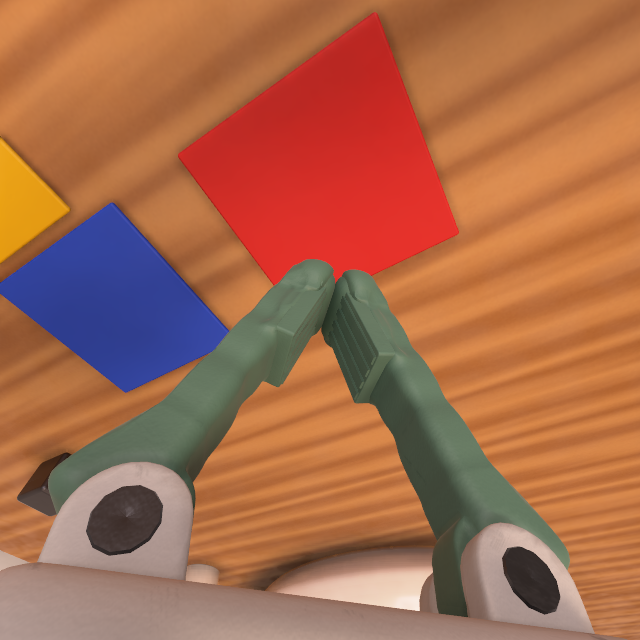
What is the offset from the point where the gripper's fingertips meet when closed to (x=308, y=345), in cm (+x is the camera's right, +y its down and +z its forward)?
(-1.3, 3.2, 18.7)

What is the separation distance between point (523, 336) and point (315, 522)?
387mm

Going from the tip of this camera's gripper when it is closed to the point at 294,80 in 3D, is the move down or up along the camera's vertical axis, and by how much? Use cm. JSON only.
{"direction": "up", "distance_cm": 12.7}

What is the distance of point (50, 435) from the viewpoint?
40.9cm

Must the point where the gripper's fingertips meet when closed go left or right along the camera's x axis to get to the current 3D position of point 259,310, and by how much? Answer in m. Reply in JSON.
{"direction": "left", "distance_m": 0.020}

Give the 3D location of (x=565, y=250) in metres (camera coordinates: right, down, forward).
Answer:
(0.180, -0.051, 0.264)

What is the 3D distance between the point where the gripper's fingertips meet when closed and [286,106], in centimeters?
14.1

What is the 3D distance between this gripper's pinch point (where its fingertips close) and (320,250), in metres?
0.136

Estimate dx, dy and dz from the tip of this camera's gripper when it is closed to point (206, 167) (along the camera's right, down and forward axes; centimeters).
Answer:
(-7.6, -9.0, 9.7)

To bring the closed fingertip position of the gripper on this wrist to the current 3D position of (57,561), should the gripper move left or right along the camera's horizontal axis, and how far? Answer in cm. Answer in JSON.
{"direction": "left", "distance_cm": 3.6}

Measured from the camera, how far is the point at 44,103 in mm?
217

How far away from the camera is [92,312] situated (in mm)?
302

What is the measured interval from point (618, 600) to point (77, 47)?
3.466ft

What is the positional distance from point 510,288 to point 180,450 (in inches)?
11.23

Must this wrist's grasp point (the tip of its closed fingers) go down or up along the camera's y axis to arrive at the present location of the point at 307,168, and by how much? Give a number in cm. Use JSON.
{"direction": "up", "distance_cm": 8.9}

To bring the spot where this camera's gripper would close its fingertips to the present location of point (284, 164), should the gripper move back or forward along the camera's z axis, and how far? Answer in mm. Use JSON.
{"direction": "forward", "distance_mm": 95}

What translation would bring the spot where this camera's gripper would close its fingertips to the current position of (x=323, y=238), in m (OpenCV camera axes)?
(-0.001, -0.050, 0.124)

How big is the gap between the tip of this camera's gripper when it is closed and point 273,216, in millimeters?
136

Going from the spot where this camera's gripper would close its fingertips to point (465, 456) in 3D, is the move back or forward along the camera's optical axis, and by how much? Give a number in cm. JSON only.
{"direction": "back", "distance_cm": 5.6}

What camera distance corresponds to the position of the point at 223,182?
0.780 feet
